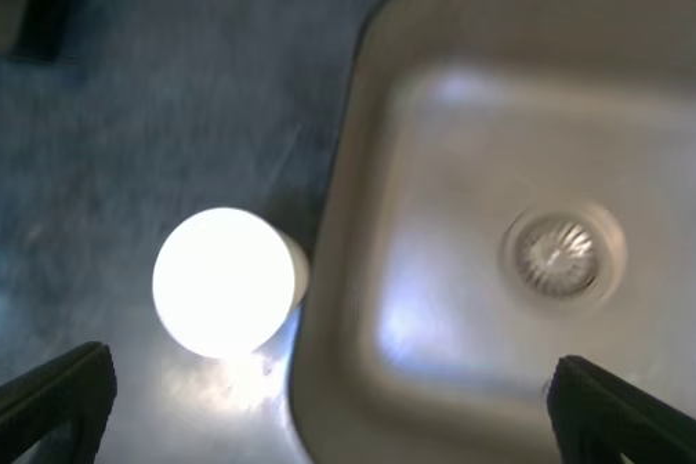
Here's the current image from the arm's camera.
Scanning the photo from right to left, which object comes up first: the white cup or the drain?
the drain

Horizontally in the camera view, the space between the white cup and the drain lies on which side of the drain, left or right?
left

